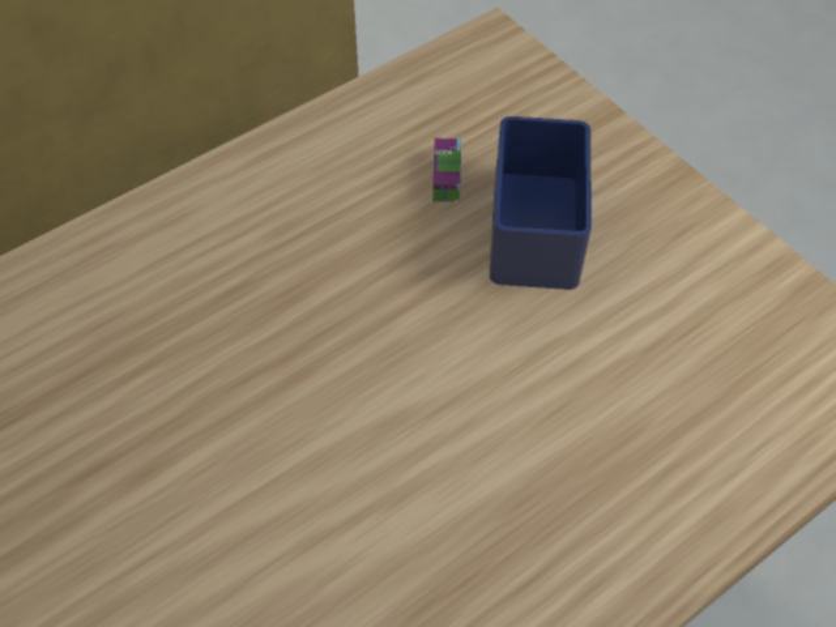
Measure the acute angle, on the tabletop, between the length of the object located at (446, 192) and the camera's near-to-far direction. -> 2 deg
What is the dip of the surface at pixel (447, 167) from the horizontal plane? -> 0 deg
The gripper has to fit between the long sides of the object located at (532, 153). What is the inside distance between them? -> 6.4cm
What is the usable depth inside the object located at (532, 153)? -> 6.3cm
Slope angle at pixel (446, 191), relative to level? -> 89 deg
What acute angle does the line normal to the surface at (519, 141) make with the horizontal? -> 0 deg
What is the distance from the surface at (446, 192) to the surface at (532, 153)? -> 7.8cm
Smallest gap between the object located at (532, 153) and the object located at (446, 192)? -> 2.8cm
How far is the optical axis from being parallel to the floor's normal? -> 35 deg
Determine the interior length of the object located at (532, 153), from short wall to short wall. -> 11.0cm
